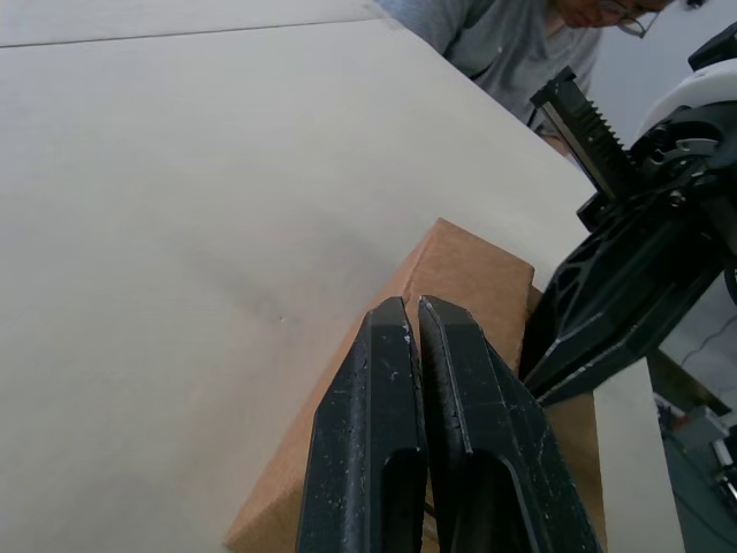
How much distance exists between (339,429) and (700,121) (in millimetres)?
139

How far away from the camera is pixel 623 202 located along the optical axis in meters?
0.140

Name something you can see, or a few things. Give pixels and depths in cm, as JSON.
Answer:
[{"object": "person", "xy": [507, 35], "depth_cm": 87.9}]

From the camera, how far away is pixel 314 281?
0.598 feet

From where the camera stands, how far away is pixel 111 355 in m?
0.121

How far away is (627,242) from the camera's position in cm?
12.2

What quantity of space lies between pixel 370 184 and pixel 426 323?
177 millimetres

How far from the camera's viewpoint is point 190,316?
14.3 centimetres

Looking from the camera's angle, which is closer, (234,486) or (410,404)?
(410,404)

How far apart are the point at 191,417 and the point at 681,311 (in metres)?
0.133

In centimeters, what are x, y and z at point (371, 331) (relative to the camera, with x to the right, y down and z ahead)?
(0.1, 0.9, 7.5)

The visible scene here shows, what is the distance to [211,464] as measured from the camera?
0.117 meters

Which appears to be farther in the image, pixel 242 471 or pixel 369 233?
pixel 369 233

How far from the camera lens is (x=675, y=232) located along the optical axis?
0.398 feet

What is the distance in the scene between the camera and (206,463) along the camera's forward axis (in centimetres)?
11.6

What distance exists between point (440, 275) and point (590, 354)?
42mm

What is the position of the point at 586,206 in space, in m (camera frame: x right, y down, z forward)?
(0.078, -0.024, 0.161)

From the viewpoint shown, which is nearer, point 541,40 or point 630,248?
point 630,248
